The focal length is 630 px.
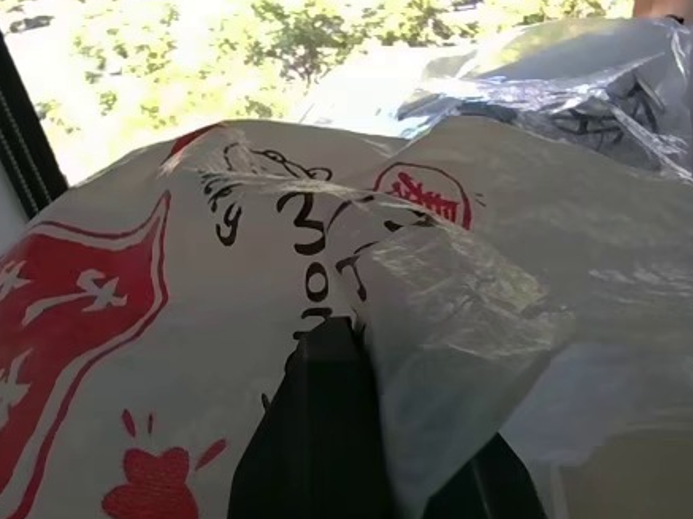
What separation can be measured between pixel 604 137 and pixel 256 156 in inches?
15.10

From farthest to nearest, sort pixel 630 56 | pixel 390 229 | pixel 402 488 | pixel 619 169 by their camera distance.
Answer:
1. pixel 630 56
2. pixel 619 169
3. pixel 390 229
4. pixel 402 488

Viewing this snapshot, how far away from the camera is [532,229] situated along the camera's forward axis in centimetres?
13.3

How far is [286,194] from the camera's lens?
0.426ft

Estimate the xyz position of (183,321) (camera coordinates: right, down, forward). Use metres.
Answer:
(-0.034, 0.013, 0.129)

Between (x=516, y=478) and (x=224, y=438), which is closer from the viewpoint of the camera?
(x=516, y=478)

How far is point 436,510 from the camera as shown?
0.201 ft

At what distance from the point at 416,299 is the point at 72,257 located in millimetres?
106

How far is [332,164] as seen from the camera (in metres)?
0.159

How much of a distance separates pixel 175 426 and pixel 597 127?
1.424 feet

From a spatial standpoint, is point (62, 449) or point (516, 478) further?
point (62, 449)

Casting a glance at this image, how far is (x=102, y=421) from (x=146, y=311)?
25mm

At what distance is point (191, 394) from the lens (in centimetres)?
11.9

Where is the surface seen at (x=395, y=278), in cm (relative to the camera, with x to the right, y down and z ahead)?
(0.6, 0.3, 8.2)

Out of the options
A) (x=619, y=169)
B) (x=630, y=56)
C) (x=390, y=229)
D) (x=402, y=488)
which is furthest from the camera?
(x=630, y=56)

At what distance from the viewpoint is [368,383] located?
7.3cm

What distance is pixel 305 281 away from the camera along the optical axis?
11.6 centimetres

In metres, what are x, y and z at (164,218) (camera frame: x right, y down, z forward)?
(-0.043, -0.010, 0.147)

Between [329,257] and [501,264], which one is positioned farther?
[329,257]

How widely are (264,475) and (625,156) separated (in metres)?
0.470

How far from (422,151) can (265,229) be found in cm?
4.7

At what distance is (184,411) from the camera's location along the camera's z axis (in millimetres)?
118

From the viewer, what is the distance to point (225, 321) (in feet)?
0.406
